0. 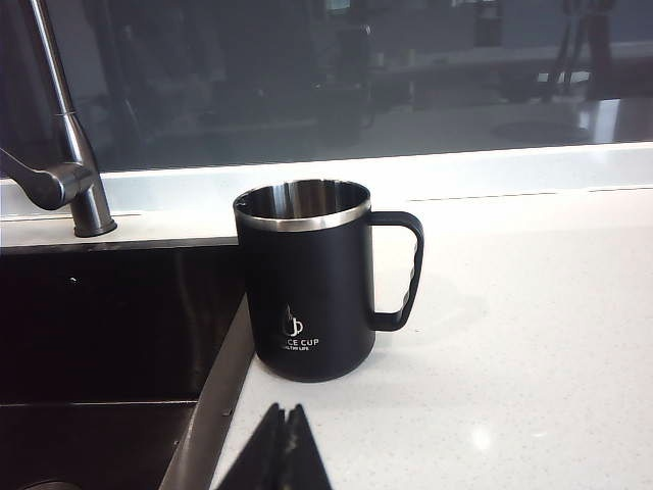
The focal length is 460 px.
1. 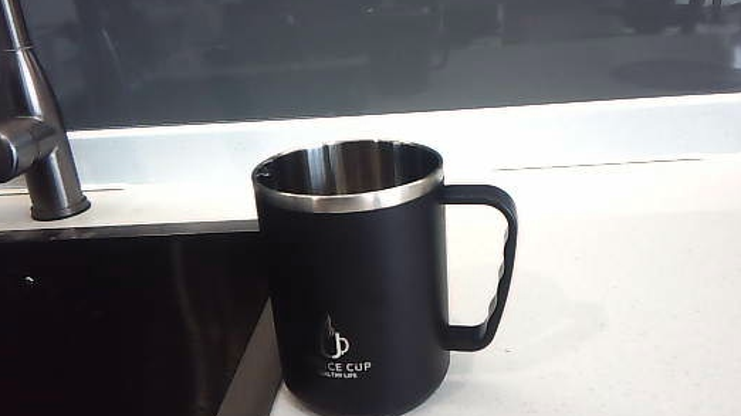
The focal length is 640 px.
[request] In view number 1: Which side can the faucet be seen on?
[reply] left
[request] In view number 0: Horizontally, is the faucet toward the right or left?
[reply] left
